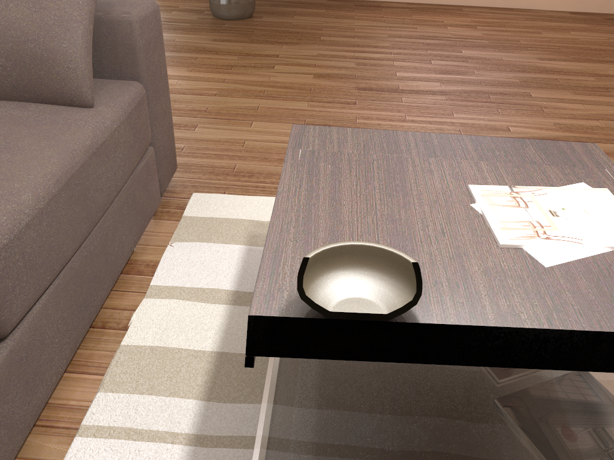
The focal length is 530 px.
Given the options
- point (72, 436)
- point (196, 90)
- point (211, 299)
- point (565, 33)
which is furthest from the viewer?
point (565, 33)

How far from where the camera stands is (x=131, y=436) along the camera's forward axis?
1.30 m

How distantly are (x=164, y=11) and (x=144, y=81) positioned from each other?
3.60m

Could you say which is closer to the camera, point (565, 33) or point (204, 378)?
point (204, 378)

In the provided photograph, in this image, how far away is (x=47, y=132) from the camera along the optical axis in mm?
1411

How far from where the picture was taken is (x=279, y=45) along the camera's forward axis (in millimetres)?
4216

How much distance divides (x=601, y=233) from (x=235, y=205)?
4.67ft

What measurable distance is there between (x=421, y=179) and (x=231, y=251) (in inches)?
34.5

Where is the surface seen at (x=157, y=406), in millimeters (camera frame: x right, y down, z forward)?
(-385, 456, 1368)

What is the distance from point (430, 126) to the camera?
9.77ft

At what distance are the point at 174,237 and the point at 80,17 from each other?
81 centimetres

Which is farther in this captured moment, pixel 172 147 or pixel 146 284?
pixel 172 147

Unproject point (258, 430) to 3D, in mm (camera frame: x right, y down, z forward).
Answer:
(-93, 385, 1021)

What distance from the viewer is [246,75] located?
358cm

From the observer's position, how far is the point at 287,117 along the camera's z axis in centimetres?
301

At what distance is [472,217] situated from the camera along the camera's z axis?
114 cm

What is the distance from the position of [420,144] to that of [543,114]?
6.97 ft

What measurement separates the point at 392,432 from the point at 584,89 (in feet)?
11.1

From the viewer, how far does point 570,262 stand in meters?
1.02

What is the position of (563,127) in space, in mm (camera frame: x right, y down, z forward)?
(1460, -582, 3028)

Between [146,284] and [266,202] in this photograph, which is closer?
[146,284]

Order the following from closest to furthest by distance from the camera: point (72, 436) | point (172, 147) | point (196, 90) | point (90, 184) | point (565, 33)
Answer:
point (72, 436), point (90, 184), point (172, 147), point (196, 90), point (565, 33)

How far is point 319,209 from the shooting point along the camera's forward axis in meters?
1.14
